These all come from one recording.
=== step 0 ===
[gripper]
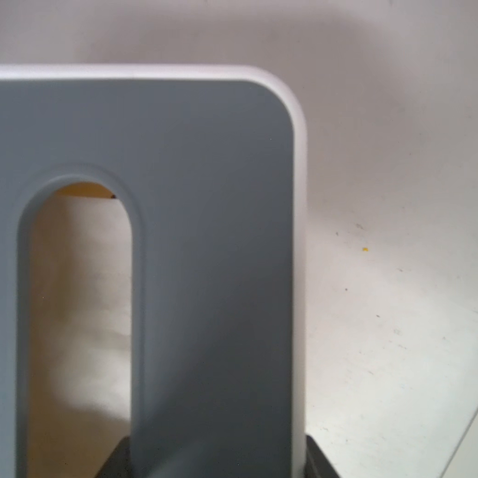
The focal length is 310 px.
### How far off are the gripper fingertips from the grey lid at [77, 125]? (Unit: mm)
95 mm

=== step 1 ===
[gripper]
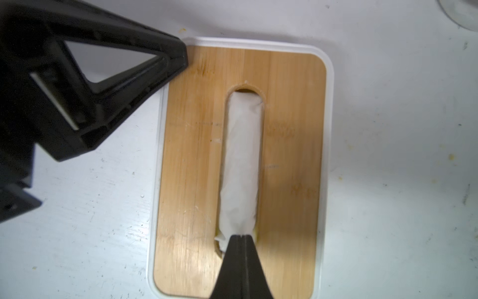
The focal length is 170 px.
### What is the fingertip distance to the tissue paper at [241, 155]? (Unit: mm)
52 mm

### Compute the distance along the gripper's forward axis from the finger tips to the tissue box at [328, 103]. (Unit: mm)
61 mm

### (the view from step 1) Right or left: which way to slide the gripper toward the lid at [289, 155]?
right

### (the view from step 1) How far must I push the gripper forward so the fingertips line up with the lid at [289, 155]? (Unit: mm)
44 mm

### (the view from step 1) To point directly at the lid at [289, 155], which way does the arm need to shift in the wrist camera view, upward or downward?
up

